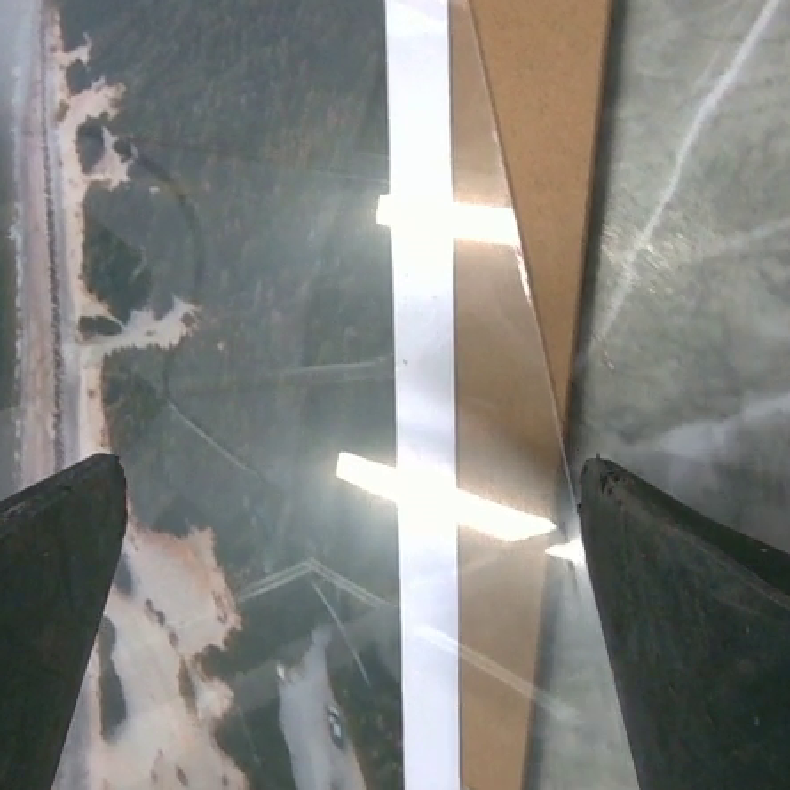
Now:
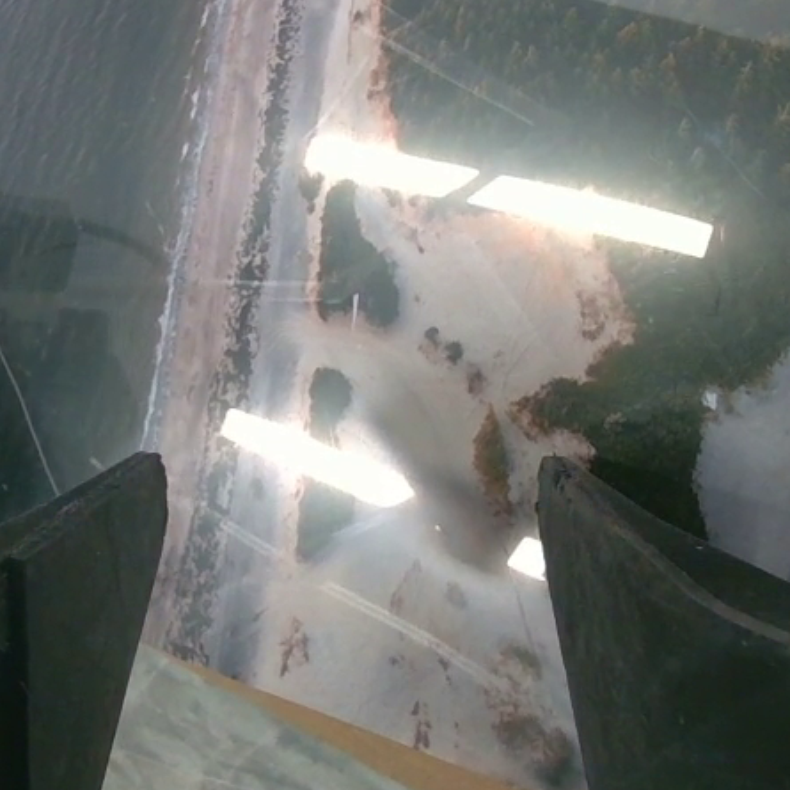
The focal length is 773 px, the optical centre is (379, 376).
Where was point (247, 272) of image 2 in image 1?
hidden
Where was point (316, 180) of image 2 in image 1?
hidden
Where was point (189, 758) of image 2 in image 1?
out of view
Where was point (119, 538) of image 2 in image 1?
on the gripper
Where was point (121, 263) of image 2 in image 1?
hidden
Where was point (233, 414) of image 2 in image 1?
hidden
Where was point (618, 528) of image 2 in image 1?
on the gripper
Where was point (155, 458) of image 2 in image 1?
on the gripper
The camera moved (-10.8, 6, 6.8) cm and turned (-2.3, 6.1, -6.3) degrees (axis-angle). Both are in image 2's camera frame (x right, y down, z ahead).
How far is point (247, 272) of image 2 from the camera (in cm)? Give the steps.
Match in image 1: hidden, so can't triangulate
Estimated depth ≈ 18.6 cm
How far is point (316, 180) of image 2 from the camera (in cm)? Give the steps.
Match in image 1: hidden, so can't triangulate
Estimated depth ≈ 17.3 cm
